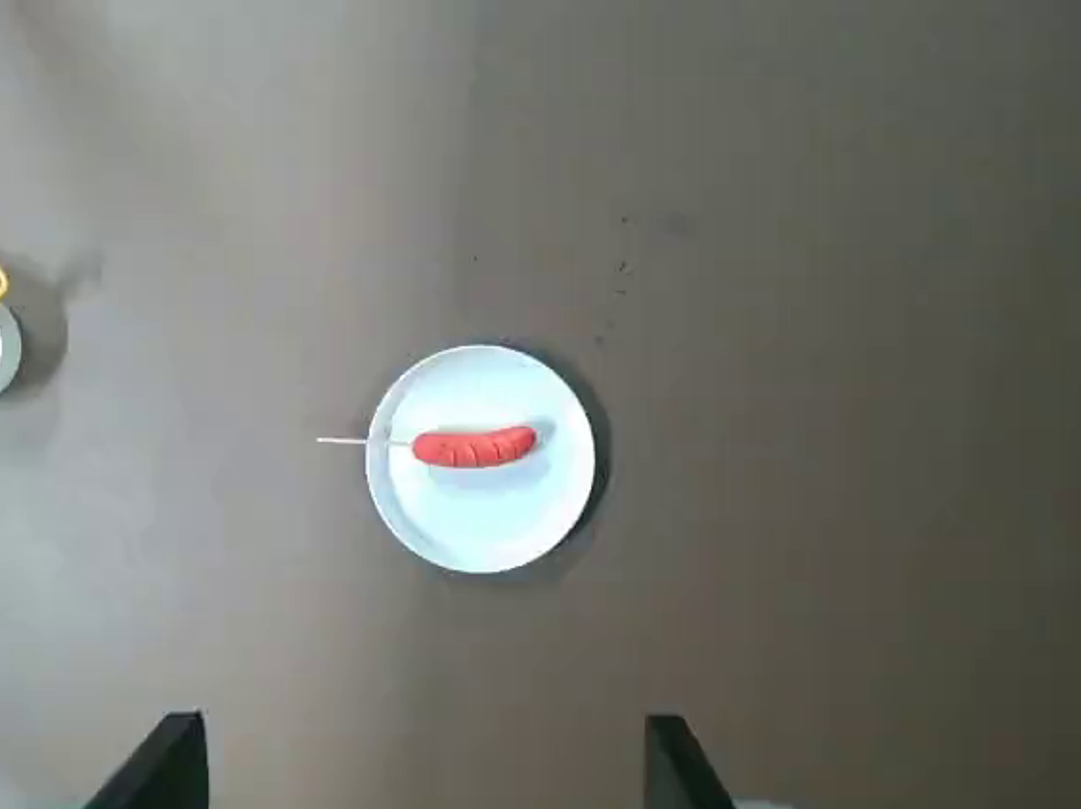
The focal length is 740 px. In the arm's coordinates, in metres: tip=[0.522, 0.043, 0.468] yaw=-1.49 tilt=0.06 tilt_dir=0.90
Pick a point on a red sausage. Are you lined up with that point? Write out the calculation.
Red sausage: pixel (454, 450)
Going straight down, the gripper lands at: (487, 486)
Offset right in the picture ≈ -0.025 m
Offset up in the picture ≈ 0.031 m
Picture right, in the arm's axes = (cos(yaw), sin(yaw)) = (cos(-1.49), sin(-1.49)) = (0.081, -0.997)
Picture up, in the arm's axes = (-sin(yaw), cos(yaw)) = (0.997, 0.081)
Move = offset right × picture right + offset up × picture up = -0.025 × (0.081, -0.997) + 0.031 × (0.997, 0.081) = (0.029, 0.027) m
New position = tip + move = (0.522, 0.043) + (0.029, 0.027) = (0.551, 0.070) m
Length of the move = √(0.029² + 0.027²) = 0.040 m
Lined up (within 0.02 m)? 0.040 ≥ 0.02, so no
